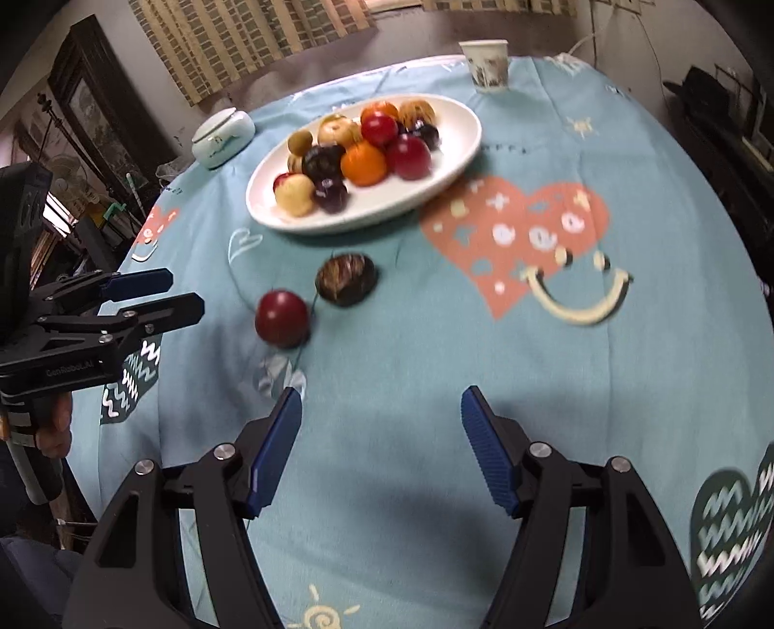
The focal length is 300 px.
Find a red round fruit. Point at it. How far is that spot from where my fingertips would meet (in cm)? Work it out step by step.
Where the fingertips would meet: at (385, 398), depth ≈ 12.9 cm
Red round fruit: at (283, 313), depth ≈ 18.7 cm
Forward = object depth - fingertip depth = 18.7 - 12.9 = 5.8 cm
Right of the fingertips ≈ -6.6 cm
Down from the fingertips ≈ -3.8 cm
Distance = √(forward² + right² + down²) = √(5.8² + (-6.6)² + (-3.8)²) = 9.6 cm
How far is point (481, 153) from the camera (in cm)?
24.7
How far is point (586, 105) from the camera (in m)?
0.241
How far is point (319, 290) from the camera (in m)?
0.205
